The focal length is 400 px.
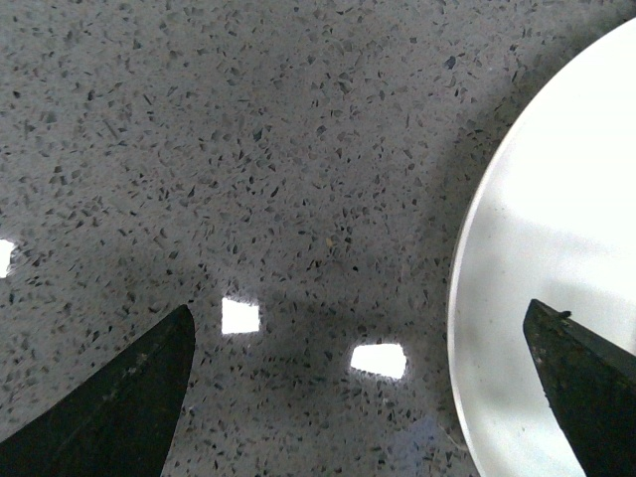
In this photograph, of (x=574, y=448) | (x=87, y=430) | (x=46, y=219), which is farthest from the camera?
(x=46, y=219)

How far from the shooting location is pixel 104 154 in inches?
4.45

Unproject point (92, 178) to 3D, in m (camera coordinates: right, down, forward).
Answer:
(-0.064, -0.019, 0.113)

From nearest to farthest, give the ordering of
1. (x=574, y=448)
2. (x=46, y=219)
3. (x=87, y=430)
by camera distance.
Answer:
1. (x=87, y=430)
2. (x=574, y=448)
3. (x=46, y=219)

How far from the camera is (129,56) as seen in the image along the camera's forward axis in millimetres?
114

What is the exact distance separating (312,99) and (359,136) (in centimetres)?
1.8

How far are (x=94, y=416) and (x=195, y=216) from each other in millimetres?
63

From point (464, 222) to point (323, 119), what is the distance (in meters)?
0.050

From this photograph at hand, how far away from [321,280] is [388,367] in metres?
0.033

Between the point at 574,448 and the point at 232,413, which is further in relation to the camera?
the point at 232,413

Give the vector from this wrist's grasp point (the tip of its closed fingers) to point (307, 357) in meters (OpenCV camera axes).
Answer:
(-0.013, 0.015, 0.016)

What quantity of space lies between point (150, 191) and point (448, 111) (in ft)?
0.303

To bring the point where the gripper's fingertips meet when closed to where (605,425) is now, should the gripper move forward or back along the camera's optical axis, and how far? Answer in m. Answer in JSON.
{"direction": "back", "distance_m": 0.026}

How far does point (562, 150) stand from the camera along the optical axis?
11.8 cm

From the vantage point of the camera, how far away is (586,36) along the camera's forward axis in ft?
0.410

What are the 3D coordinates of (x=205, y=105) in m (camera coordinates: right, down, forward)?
(-0.033, -0.040, 0.115)

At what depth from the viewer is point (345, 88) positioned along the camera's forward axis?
0.119 meters

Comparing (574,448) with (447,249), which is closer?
(574,448)

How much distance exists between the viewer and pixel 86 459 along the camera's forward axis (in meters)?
0.060

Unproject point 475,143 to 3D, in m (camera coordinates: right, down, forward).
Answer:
(0.049, -0.031, 0.122)

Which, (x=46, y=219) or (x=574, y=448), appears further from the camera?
(x=46, y=219)

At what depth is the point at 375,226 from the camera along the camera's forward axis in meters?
0.119

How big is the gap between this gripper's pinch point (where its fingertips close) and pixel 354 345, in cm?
2.1

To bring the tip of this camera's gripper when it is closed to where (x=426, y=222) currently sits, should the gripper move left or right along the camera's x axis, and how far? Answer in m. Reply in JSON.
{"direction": "right", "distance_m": 0.023}

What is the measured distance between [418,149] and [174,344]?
0.087 meters

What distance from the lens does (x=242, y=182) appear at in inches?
4.57

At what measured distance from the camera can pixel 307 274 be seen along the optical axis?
118 millimetres
